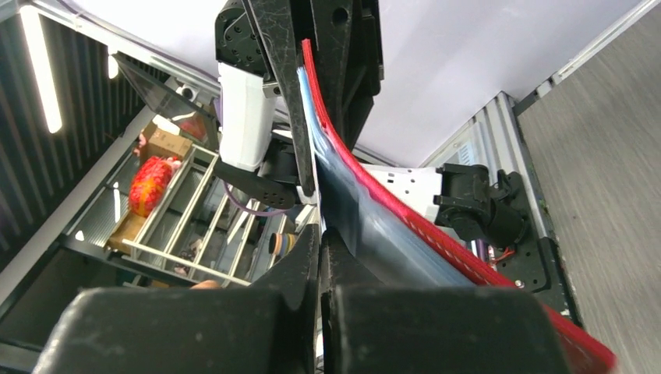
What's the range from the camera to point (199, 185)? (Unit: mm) 4242
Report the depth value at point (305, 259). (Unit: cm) 10.0
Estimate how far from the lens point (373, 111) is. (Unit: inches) 29.7
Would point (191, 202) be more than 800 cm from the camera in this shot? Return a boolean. false
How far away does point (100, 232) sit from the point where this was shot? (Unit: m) 3.840
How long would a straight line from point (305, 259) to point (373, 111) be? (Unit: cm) 69.3
